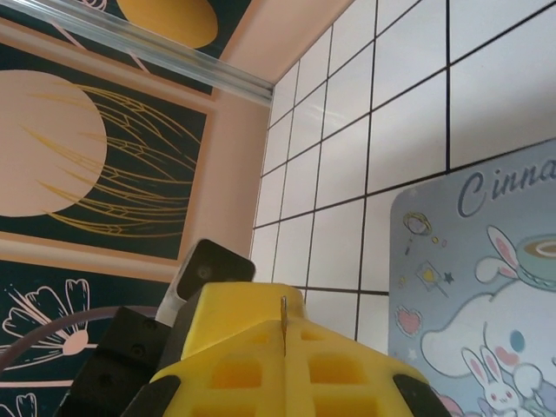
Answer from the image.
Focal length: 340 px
The camera is separated from point (201, 34) by 64.3 cm.
In this image, the depth of point (272, 62) is roughly 69.0 cm.
Looking at point (481, 86) and point (175, 263), what sits nearer the lens is point (481, 86).
Of point (525, 122) and point (293, 229), the one nearer the lens is point (525, 122).
Between point (293, 229) and point (525, 122), the distance is 31.3 cm.
Point (179, 349) appears at a camera distance of 11.1 cm.
